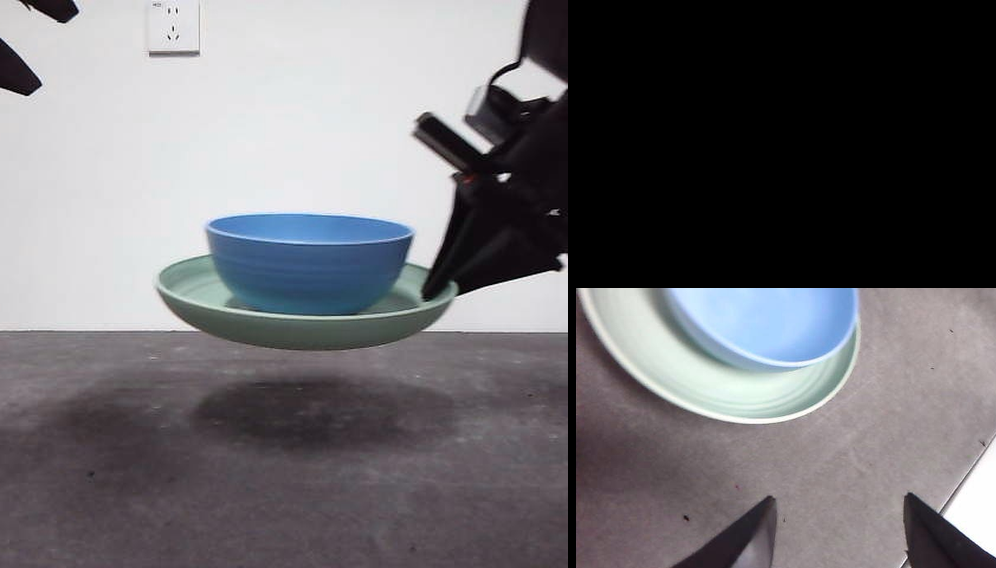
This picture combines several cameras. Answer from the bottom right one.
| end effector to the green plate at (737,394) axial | 20 cm |
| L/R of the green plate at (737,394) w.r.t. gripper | left |
